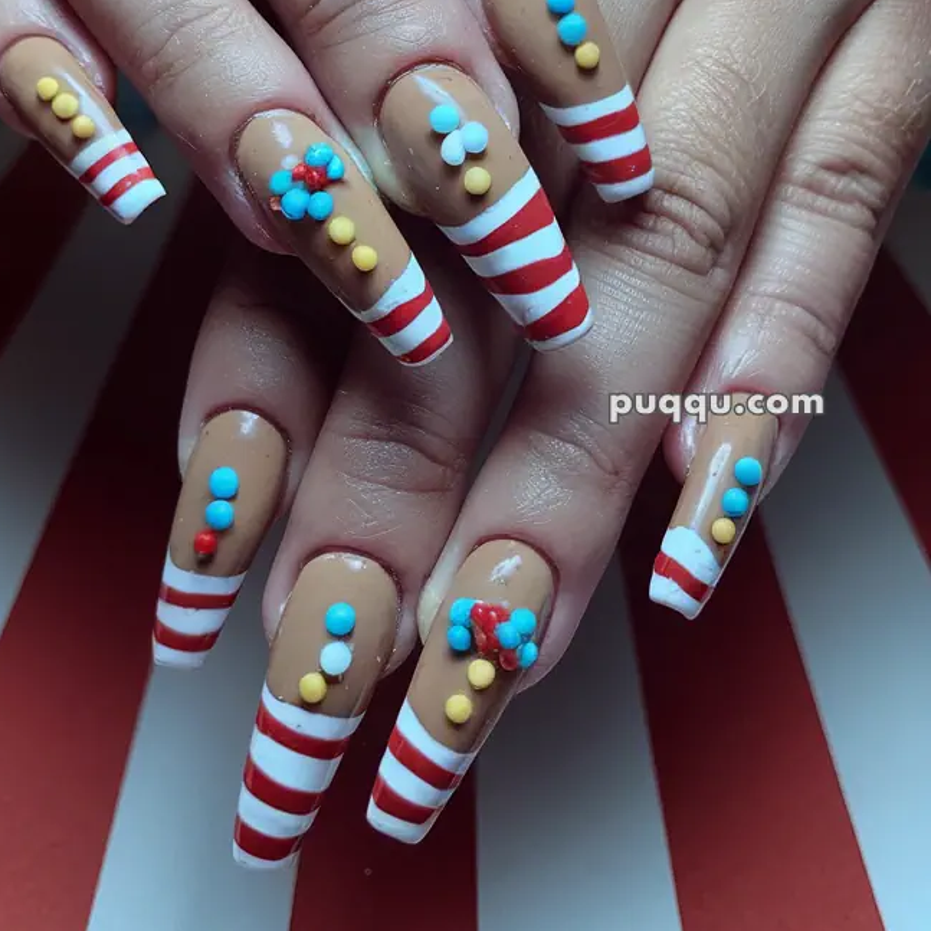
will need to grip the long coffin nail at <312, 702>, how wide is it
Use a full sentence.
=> The real width of the long coffin nail at <312, 702> is roughly 1.2 cm.
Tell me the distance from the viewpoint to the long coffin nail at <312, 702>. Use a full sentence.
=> Seen from the camera, the long coffin nail at <312, 702> lies at a depth of 20.5 cm.
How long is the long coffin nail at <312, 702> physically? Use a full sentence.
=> Measured along its longest side, the long coffin nail at <312, 702> is about 3.8 cm.
